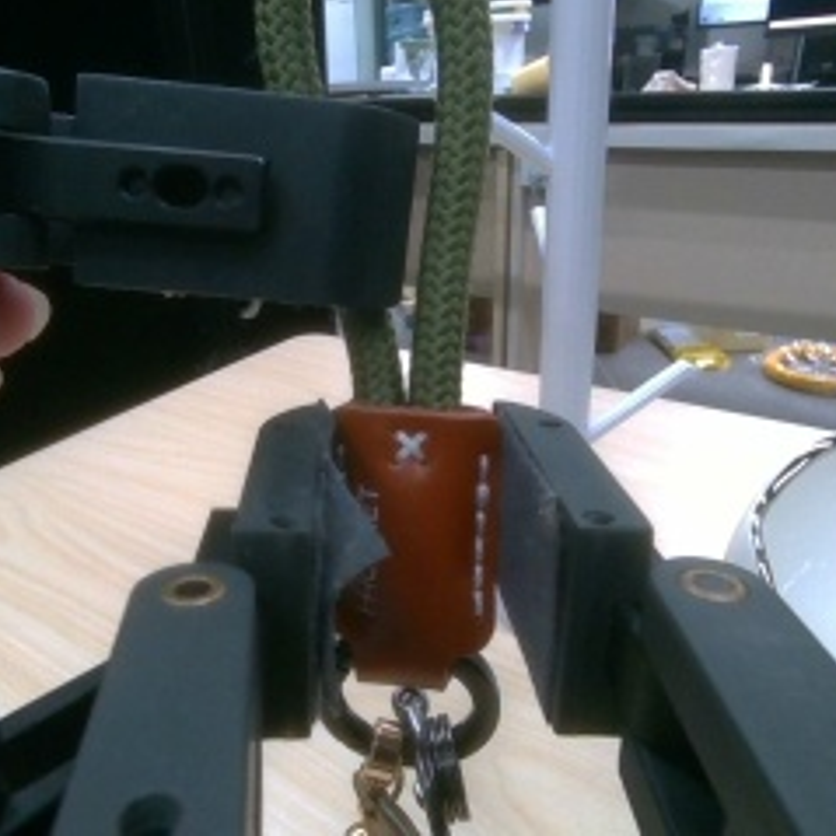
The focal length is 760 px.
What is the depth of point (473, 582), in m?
0.09
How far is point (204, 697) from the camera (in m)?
0.06
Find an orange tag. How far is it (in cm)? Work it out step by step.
Pixel: (418, 456)
Edges: (418, 411), (418, 687)
Apparent size = 687 - 411 = 276 px
Physical size ≈ 3.2 cm
Distance = focal length · physical size / apparent size = 760 · 3.2 / 276 = 8.8 cm
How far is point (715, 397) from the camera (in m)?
1.98
